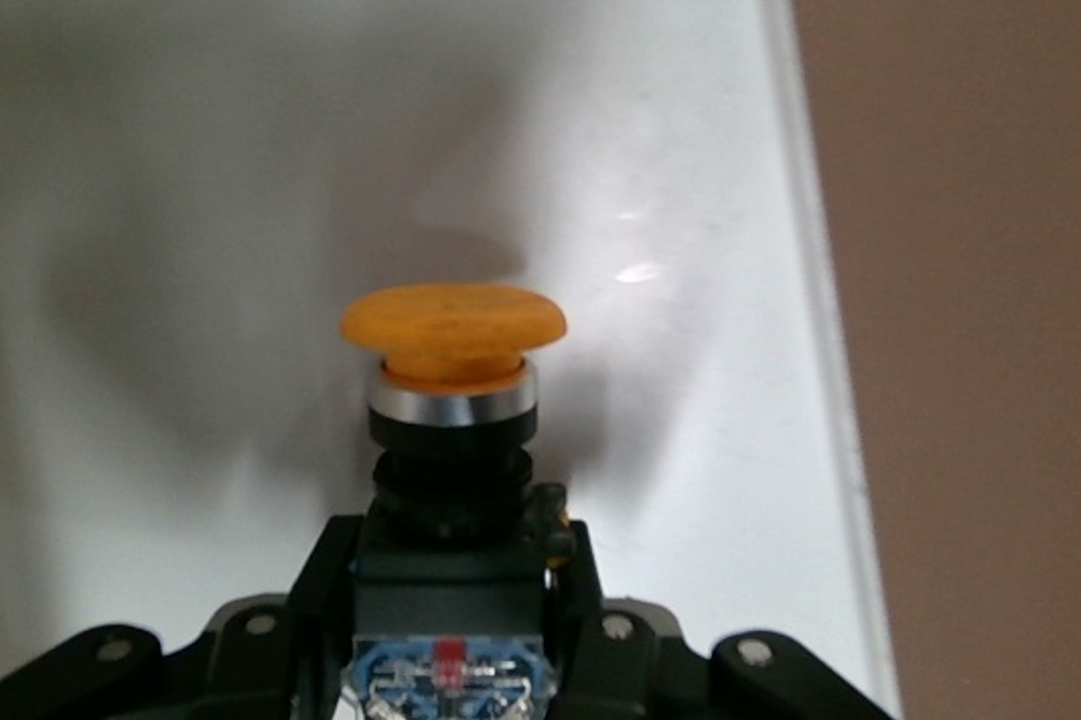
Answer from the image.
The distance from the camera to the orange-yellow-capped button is 14.6 cm.
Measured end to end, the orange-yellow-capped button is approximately 4.1 cm.
